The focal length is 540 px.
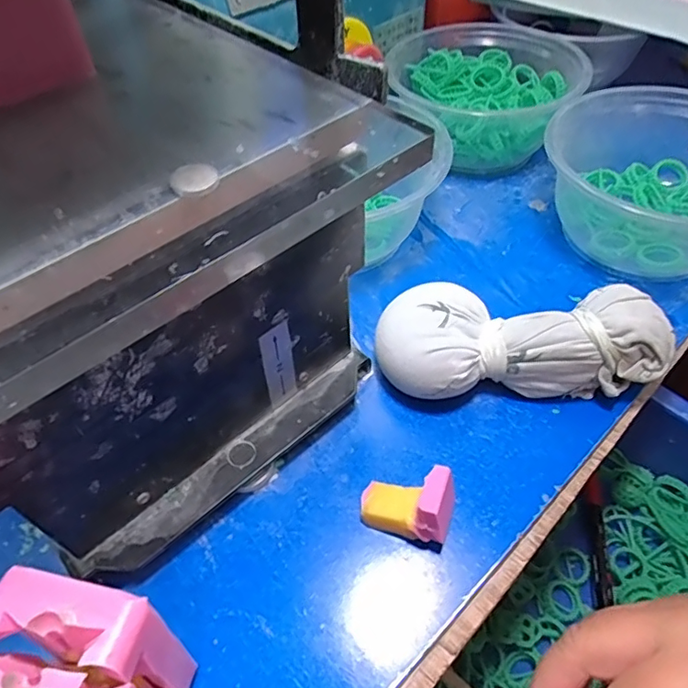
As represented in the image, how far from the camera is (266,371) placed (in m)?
0.228

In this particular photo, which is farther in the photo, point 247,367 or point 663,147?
point 663,147

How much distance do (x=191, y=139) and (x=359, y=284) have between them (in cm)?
18.4

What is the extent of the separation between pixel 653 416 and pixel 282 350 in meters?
0.258

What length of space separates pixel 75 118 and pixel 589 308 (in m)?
0.218

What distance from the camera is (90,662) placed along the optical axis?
5.41 inches

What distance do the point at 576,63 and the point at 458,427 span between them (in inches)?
10.84

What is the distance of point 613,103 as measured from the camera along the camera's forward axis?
0.344 metres

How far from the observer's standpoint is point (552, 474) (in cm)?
24.2

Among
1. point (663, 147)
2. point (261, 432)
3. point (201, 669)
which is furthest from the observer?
point (663, 147)

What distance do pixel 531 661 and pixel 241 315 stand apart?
27.9cm

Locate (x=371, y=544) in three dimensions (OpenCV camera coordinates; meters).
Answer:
(0.011, 0.084, 0.226)

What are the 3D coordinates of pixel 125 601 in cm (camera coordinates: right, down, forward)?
(-6.1, 7.1, 14.9)

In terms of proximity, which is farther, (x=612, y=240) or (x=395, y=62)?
(x=395, y=62)

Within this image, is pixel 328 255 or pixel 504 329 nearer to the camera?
pixel 328 255

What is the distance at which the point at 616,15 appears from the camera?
0.408 metres

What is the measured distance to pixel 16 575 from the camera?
0.505ft

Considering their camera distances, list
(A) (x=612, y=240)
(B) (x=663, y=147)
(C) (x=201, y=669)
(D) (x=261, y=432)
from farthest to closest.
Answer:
(B) (x=663, y=147) > (A) (x=612, y=240) > (D) (x=261, y=432) > (C) (x=201, y=669)

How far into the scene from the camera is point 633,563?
33.9 centimetres

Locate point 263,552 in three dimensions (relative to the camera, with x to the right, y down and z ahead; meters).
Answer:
(-0.034, 0.087, 0.225)

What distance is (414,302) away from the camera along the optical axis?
26.5 cm

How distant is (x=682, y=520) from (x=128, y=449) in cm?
34.5

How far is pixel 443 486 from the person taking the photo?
21.4 centimetres
